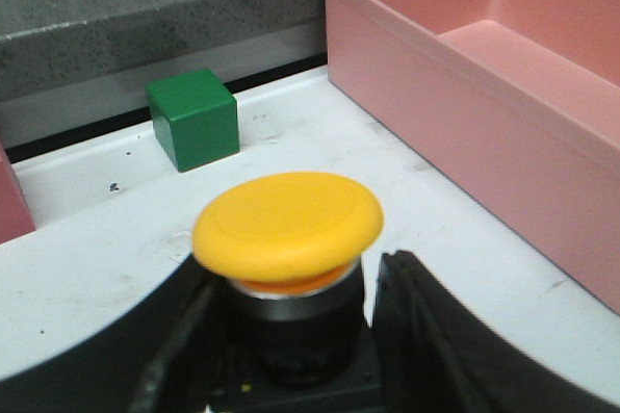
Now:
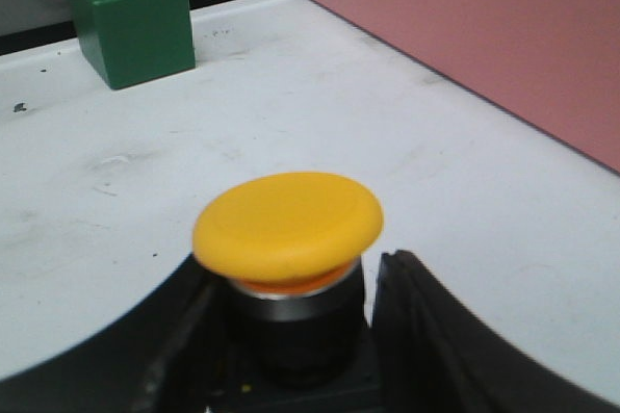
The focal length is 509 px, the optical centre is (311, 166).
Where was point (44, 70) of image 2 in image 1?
[129, 152]
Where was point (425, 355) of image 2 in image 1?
on the gripper
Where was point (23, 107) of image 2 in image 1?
[116, 187]
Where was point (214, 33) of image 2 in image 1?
[255, 118]
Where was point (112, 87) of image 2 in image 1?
[179, 170]
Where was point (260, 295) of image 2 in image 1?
moved
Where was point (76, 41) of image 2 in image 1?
[151, 124]
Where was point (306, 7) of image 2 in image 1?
[327, 91]
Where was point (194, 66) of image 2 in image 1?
[238, 150]
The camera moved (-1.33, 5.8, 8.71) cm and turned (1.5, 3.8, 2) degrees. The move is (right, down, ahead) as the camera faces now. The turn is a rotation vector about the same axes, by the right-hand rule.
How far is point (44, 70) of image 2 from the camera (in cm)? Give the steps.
In image 1: (129, 152)
Lens distortion: small
Corrected for the turn = (129, 152) rotated by (-1.5, -3.8, -2) degrees = (90, 172)
Disparity in y = 172 - 70 = 102 px
Pixels from centre = 172 - 166 = 6 px
Depth = (focal length · move down - pixels from centre · move ahead) / disparity = (509 · 5.8 - 6 · 8.71) / 102 = (2952.2 - 52.26) / 102 = 2899.94 / 102 = 28.4 cm
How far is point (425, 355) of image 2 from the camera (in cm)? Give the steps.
In image 1: it moves with the camera, so can't triangulate
Depth ≈ 8.8 cm
